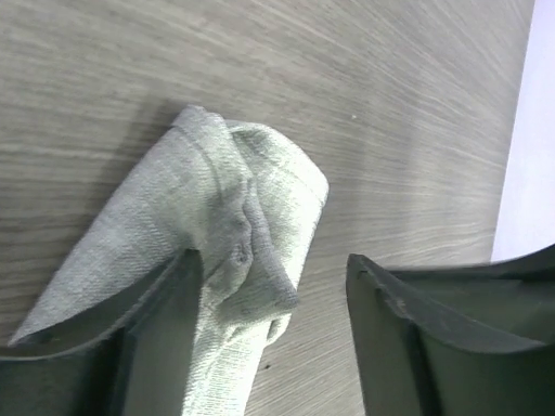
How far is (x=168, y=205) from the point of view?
135mm

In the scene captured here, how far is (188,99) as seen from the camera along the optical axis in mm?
151

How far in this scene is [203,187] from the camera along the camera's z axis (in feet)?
0.464

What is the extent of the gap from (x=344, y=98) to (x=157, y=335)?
0.170 m

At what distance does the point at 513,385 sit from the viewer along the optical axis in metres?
0.047

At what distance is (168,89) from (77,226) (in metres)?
0.054

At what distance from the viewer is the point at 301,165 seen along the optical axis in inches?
6.55

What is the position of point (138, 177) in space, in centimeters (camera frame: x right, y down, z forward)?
(-4.3, -1.0, 13.3)

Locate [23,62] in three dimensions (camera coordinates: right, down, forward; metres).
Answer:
(-0.065, -0.037, 0.109)

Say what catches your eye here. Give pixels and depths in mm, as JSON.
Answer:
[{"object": "napkin", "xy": [224, 203], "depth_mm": 147}]

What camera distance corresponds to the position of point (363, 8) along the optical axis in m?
0.231

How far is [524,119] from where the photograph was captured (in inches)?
23.03

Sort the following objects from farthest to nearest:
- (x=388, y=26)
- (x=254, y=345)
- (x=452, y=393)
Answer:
(x=388, y=26), (x=254, y=345), (x=452, y=393)

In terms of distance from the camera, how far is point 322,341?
0.248m

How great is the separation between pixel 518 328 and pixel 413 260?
0.602 ft

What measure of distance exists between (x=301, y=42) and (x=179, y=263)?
0.390ft

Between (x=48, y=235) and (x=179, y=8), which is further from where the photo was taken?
(x=179, y=8)

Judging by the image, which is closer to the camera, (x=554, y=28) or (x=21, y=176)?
(x=21, y=176)
